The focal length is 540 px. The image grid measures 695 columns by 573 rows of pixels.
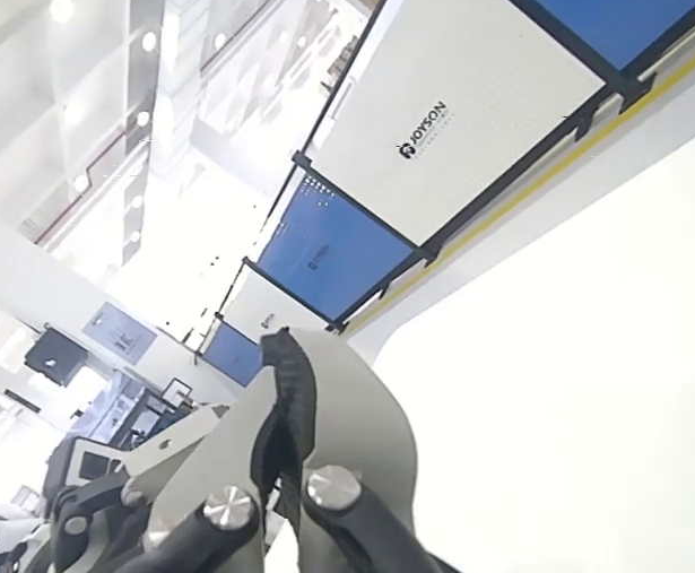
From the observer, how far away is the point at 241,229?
8.992 m

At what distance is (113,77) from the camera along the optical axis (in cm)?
785.8

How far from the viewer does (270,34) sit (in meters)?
9.385

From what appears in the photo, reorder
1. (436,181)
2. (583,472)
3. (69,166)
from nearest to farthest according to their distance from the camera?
1. (583,472)
2. (436,181)
3. (69,166)

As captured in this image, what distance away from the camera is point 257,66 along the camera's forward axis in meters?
9.275

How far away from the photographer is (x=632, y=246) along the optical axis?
39.2 cm

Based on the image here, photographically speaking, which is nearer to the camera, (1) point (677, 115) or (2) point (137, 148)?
(1) point (677, 115)

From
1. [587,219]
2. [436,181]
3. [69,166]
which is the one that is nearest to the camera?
[587,219]

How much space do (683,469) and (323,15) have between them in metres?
10.569

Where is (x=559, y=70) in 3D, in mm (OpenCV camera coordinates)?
(870, -858, 2420)

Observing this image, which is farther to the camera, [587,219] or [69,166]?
[69,166]

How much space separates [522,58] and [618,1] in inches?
13.99

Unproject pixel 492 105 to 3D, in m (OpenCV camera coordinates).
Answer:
(0.654, -0.793, 2.608)

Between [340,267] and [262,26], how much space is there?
23.173 feet

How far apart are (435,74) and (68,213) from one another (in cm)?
715.5

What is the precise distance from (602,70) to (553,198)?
0.521 meters

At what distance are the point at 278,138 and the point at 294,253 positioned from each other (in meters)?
5.838

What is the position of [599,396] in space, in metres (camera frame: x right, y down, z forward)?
(0.148, 0.068, 0.311)

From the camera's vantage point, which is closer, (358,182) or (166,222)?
(358,182)

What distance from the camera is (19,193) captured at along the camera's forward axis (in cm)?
722.8

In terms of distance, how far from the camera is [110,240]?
8.232m

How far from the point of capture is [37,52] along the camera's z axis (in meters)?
6.680

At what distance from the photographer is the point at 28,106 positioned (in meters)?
6.866
